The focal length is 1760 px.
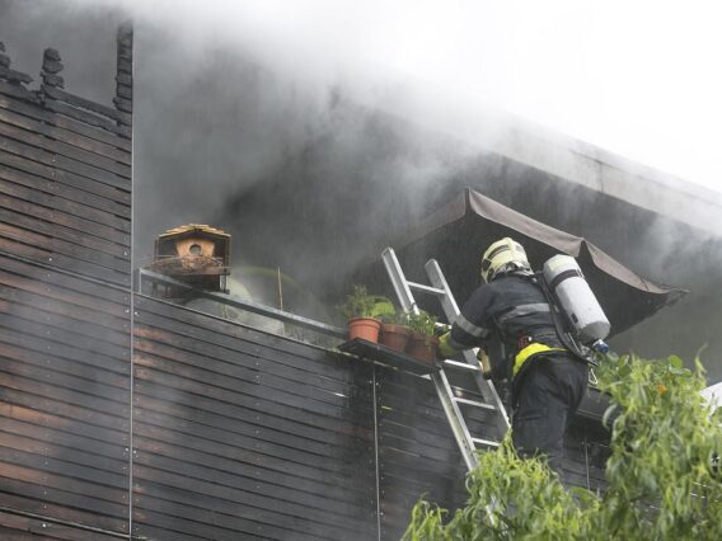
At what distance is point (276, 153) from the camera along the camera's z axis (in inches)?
564

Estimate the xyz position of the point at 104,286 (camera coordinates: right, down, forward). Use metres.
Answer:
(-1.59, 0.10, 10.92)

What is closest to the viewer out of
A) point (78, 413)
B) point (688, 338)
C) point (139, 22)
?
point (78, 413)

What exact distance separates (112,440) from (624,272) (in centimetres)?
492

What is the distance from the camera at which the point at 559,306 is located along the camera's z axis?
11.7 meters

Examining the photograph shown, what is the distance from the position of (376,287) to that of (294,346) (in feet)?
9.64

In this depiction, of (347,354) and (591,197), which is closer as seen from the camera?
(347,354)

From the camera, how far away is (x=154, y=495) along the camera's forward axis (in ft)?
34.5

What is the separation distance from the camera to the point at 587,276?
13.6 meters

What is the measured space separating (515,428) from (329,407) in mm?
1252

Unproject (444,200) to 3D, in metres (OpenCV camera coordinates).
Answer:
(0.70, -0.59, 14.82)

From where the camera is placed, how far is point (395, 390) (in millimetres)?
12104

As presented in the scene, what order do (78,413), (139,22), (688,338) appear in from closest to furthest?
(78,413), (139,22), (688,338)

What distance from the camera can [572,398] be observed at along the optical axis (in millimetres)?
11396

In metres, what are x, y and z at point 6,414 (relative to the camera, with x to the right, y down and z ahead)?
(-2.02, 0.82, 10.05)

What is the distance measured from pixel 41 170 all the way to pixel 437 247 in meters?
3.77

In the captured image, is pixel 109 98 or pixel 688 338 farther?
pixel 688 338

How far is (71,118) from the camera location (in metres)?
11.3

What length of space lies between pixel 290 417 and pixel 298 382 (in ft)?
0.92

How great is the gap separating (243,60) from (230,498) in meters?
3.87

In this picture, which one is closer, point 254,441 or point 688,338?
point 254,441

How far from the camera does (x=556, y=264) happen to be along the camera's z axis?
1178 cm

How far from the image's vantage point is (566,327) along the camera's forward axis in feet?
38.1
